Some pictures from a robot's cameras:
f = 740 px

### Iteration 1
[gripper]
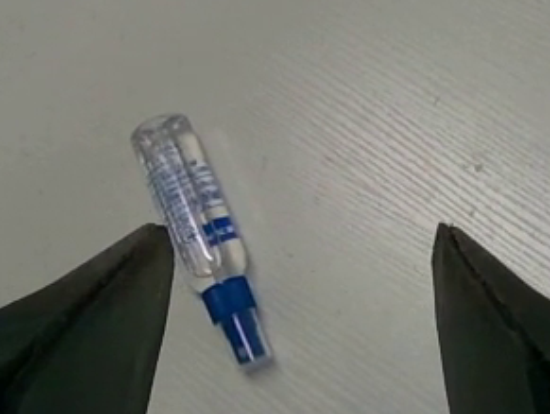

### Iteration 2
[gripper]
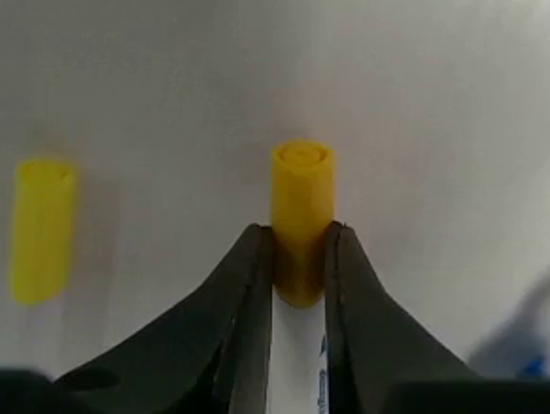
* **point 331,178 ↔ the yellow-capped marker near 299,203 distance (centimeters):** 0.8
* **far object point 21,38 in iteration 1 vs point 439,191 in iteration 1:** point 21,38 in iteration 1
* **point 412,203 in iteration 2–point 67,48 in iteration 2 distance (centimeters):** 7.8
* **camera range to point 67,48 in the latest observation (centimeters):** 14.7
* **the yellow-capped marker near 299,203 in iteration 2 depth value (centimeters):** 13.8
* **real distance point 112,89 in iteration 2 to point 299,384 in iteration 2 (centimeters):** 7.6
